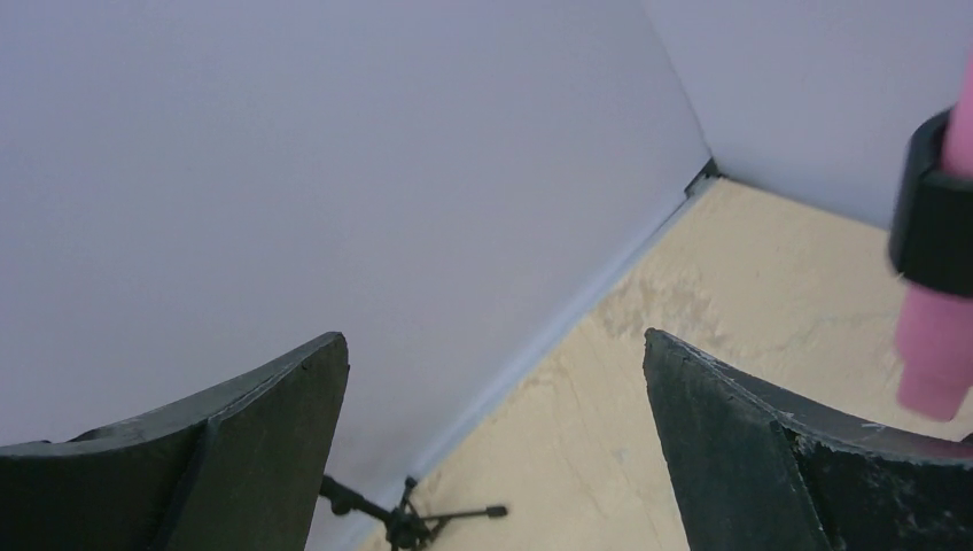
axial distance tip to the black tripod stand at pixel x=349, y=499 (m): 0.109
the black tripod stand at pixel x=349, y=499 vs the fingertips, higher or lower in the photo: lower
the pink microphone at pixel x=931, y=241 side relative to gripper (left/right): right
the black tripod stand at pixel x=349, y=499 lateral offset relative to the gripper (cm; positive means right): -15.1
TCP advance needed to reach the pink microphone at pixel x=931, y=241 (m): 0.020
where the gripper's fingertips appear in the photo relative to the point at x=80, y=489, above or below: above
